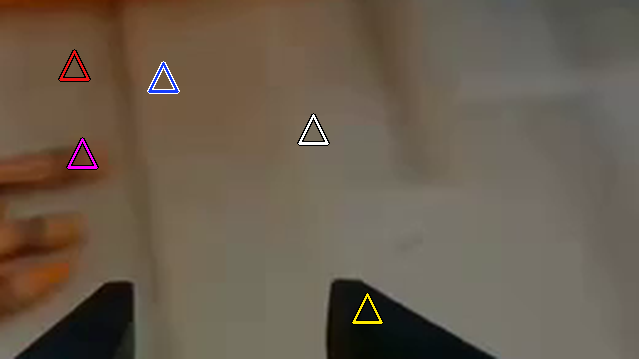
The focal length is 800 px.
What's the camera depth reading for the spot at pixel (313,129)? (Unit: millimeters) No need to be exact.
227
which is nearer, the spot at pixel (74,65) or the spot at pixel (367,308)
spot at pixel (367,308)
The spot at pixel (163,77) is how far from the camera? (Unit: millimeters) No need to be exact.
223
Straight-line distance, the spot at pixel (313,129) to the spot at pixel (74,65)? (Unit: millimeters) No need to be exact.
70
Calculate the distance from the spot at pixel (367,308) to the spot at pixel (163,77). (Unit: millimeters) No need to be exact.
142
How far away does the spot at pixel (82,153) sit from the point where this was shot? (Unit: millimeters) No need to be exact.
199
